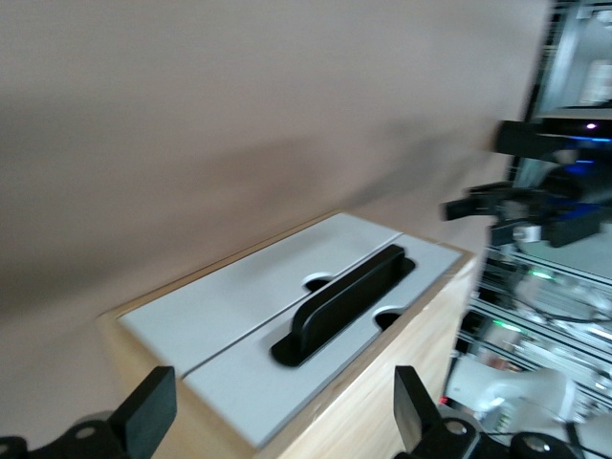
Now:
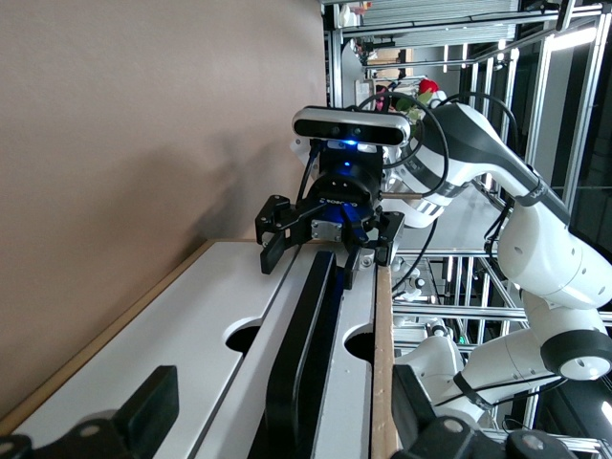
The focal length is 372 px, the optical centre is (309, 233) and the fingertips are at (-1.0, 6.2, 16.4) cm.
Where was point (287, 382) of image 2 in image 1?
[307, 313]
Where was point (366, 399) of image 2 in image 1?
[360, 349]
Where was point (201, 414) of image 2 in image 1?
[267, 314]
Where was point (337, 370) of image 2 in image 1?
[355, 327]
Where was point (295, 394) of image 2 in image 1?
[308, 322]
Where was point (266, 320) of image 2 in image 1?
[335, 279]
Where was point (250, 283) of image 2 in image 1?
[343, 250]
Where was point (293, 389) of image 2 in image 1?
[307, 318]
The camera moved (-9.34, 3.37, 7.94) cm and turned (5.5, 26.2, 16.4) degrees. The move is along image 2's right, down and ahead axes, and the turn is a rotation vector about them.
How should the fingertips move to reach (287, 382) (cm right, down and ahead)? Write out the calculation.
Match in image 1: (307, 313)
Lens distortion: small
Without the rotation = (307, 313) rotated by (-5.5, -26.2, -16.4) degrees = (157, 385)
Parallax in x = 157 − 287 = -130 px
Pixels from centre = 157 − 309 = -152 px
Depth = (focal length × move right − pixels from centre × move ahead) / parallax = (372 × (-9.34) − (-152) × 7.94) / (-130) = (-3474.48 − (-1206.88)) / (-130) = -2267.6 / (-130) = 17.4 cm
Right of the camera = (x − centre x) × depth / focal length = (287 − 309) × 17.4 / 372 = -1.0 cm
Down from the camera = (y − centre y) × depth / focal length = (382 − 233) × 17.4 / 372 = 7.0 cm
Offset = (right, down, depth) − fingertips = (-1.0, 7.0, 17.4) − (-1.0, 6.2, 16.4) = (0.0, 0.8, 1.0) cm
If I closed now, would that point be between the fingertips? maybe
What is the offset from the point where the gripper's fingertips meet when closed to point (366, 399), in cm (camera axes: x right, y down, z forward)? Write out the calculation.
Match in image 1: (360, 349)
Lens distortion: small
Without the rotation = (360, 349) rotated by (-5.5, -26.2, -16.4) degrees = (226, 398)
Parallax in x = 226 − 366 = -140 px
Pixels from centre = 226 − 309 = -83 px
Depth = (focal length × move right − pixels from centre × move ahead) / parallax = (372 × (-9.34) − (-83) × 7.94) / (-140) = (-3474.48 − (-659.02)) / (-140) = -2815.46 / (-140) = 20.1 cm
Right of the camera = (x − centre x) × depth / focal length = (366 − 309) × 20.1 / 372 = 3.1 cm
Down from the camera = (y − centre y) × depth / focal length = (399 − 233) × 20.1 / 372 = 9.0 cm
Offset = (right, down, depth) − fingertips = (3.1, 9.0, 20.1) − (-1.0, 6.2, 16.4) = (4.1, 2.8, 3.7) cm
If I closed now, would that point be between the fingertips? no
